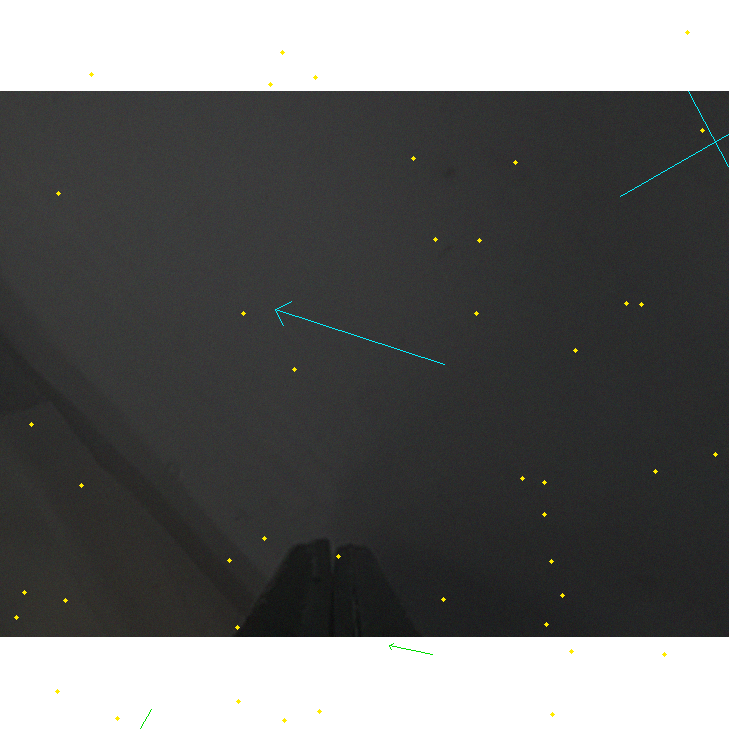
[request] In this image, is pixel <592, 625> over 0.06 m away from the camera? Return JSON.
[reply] {"result": true}
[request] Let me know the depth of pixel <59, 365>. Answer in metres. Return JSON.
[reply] {"result_m": 0.161}
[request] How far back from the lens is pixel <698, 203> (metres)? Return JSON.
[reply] {"result_m": 0.138}
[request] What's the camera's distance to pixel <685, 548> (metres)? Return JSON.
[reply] {"result_m": 0.148}
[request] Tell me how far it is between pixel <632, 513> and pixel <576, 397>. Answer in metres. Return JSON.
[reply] {"result_m": 0.019}
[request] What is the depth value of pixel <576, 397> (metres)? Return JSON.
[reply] {"result_m": 0.146}
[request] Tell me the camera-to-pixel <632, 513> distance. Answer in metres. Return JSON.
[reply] {"result_m": 0.148}
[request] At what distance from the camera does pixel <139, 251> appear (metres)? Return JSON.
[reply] {"result_m": 0.155}
